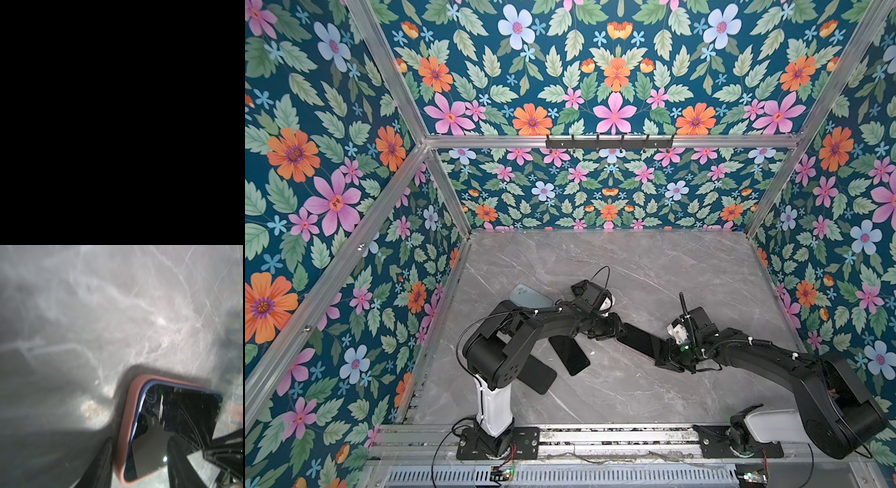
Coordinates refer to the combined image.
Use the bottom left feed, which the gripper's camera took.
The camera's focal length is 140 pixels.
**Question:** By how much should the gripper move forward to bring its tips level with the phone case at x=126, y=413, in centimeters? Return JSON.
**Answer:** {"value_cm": 0.9}

